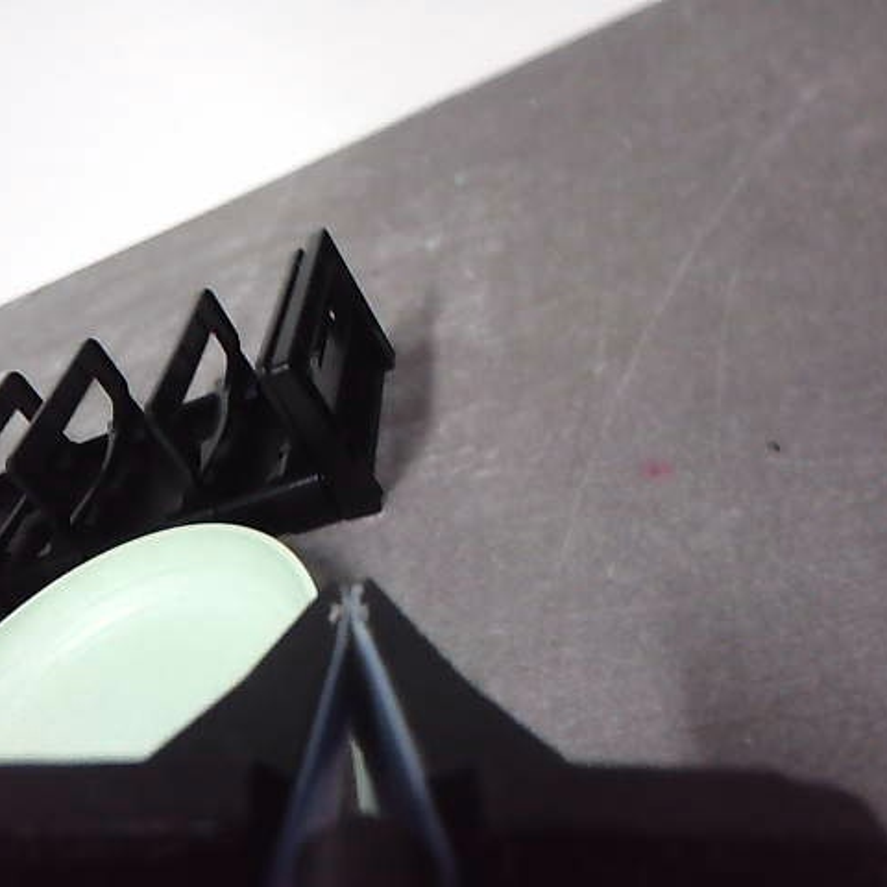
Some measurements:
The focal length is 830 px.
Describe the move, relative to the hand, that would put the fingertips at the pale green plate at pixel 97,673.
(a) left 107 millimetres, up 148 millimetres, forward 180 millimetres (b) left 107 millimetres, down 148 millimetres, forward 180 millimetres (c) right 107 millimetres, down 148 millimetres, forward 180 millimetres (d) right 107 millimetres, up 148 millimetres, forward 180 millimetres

b

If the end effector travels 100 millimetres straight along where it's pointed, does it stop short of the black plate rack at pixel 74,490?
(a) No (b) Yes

b

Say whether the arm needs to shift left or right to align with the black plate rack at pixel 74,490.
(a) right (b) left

b

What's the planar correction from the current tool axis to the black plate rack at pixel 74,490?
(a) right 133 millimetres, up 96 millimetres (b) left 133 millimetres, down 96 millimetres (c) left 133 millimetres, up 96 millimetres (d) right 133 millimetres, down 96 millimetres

b

